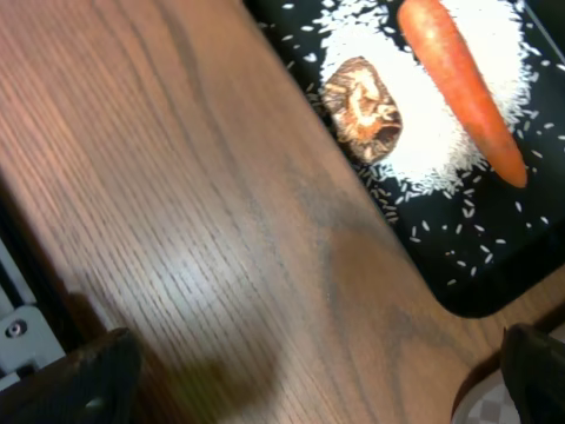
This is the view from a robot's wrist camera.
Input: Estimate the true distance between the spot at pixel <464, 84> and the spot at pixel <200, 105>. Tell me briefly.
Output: approx 6.7in
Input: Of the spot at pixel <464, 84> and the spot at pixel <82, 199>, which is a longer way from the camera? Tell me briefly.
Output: The spot at pixel <82, 199>, I'd say.
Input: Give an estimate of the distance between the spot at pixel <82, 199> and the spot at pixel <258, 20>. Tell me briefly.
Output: 6.5in
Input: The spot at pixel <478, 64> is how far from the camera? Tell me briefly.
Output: Roughly 9.7in from the viewpoint.
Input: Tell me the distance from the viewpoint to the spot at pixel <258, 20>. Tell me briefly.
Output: Somewhere near 10.2in.
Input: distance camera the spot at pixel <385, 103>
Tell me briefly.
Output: Maybe 9.0in.
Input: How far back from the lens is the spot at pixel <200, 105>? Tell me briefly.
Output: Maybe 10.3in.
